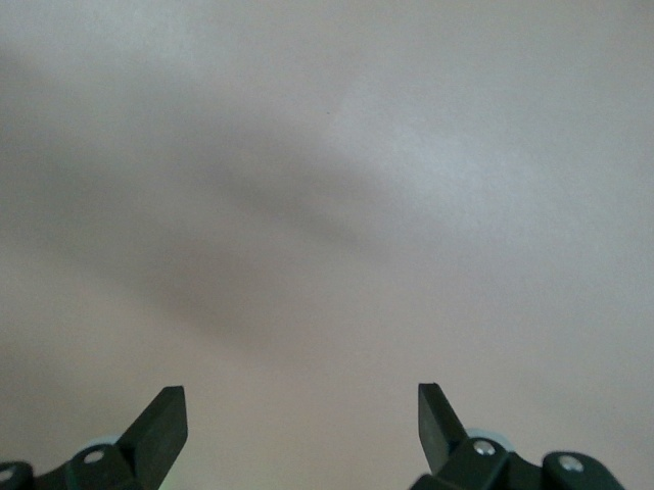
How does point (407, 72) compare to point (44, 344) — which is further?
point (44, 344)

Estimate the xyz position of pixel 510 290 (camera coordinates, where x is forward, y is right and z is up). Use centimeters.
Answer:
(50.9, 23.4, -5.7)

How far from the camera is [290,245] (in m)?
0.535

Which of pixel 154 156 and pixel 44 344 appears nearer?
pixel 154 156

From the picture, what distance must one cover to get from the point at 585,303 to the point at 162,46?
634 mm

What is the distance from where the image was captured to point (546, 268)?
49.8 centimetres

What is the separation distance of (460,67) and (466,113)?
5.3 cm

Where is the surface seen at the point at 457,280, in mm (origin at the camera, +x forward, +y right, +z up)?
(516, 167, -44)

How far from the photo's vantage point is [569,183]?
0.474 meters

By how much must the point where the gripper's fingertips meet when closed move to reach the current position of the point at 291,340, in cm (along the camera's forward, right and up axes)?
(39.9, -4.3, -7.4)

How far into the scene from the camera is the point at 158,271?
0.568m

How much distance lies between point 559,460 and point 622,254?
492 millimetres

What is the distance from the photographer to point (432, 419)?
128mm

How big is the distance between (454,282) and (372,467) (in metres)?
0.309

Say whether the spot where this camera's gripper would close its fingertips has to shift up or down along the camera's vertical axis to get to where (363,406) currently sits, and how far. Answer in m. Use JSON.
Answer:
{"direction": "down", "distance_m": 0.172}

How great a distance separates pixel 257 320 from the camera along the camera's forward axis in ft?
1.849

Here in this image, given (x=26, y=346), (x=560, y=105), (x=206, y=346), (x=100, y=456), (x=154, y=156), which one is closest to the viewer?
(x=100, y=456)

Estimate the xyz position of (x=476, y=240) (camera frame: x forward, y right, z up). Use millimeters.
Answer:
(502, 187, 8)

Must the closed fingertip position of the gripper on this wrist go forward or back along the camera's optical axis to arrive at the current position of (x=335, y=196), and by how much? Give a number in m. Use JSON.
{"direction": "forward", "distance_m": 0.351}

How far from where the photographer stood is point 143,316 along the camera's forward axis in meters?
0.586

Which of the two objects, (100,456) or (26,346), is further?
(26,346)

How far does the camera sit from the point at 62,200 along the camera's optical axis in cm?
56.6

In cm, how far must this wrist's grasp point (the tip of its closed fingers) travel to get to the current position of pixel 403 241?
37.3

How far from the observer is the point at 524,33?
1.473 feet

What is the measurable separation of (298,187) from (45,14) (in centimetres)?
40.4

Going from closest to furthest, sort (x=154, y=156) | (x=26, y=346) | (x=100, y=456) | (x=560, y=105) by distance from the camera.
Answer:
(x=100, y=456), (x=560, y=105), (x=154, y=156), (x=26, y=346)

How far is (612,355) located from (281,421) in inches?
18.25
